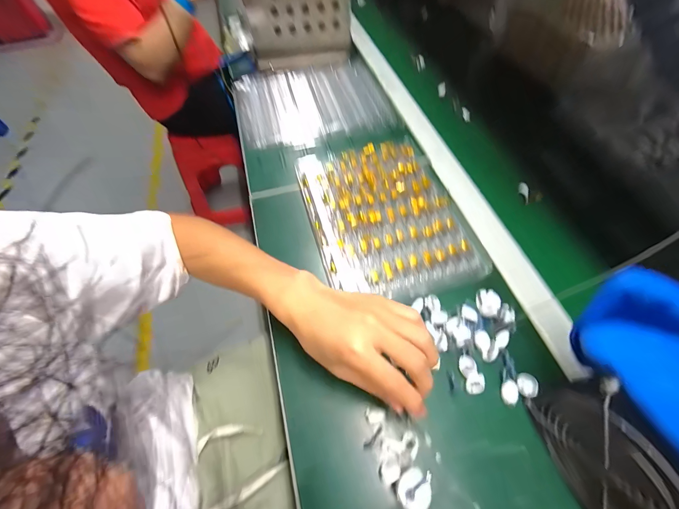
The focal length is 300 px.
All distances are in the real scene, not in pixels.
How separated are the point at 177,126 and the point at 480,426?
1.177 meters

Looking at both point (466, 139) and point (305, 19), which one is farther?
point (466, 139)

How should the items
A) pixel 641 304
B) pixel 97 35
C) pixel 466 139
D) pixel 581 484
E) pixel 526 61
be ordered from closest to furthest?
1. pixel 641 304
2. pixel 581 484
3. pixel 97 35
4. pixel 526 61
5. pixel 466 139

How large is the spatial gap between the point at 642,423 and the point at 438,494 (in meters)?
0.165

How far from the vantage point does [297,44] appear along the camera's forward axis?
2.089 feet

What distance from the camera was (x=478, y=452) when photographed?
0.906 ft

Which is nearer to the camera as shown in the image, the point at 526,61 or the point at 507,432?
the point at 507,432

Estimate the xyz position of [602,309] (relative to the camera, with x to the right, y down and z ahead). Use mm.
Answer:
(209, 44, 235)

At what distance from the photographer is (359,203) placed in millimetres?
418

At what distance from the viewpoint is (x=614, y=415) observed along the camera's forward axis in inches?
7.99

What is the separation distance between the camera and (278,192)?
463 millimetres

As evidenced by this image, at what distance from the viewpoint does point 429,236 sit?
391 mm

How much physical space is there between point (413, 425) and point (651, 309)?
0.695ft

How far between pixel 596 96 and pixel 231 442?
0.847m

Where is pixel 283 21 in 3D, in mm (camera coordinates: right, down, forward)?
(-112, -466, 594)

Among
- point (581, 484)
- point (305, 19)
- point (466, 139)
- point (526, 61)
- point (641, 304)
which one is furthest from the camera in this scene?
point (466, 139)

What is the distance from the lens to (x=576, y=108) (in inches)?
22.92

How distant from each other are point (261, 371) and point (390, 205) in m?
0.382

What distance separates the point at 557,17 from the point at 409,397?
3.231 feet

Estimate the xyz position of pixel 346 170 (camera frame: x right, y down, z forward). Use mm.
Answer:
(11, -128, 451)

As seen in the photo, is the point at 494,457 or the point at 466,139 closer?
the point at 494,457

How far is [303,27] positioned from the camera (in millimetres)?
601

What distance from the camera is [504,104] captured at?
953mm
